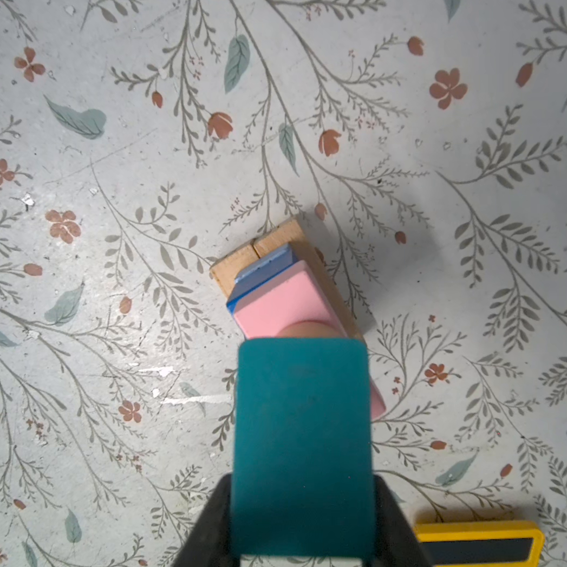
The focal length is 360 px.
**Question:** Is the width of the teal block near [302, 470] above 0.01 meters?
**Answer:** Yep

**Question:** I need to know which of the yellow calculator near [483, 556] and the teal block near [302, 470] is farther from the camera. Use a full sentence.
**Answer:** Between the yellow calculator near [483, 556] and the teal block near [302, 470], the object deeper in the scene is the yellow calculator.

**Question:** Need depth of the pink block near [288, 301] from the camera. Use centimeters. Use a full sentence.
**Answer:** From the viewpoint of this photo, the pink block near [288, 301] is 12.2 centimeters away.

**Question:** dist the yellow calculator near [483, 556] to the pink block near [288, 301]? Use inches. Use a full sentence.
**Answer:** The Euclidean distance from the yellow calculator near [483, 556] to the pink block near [288, 301] measures 8.9 inches.

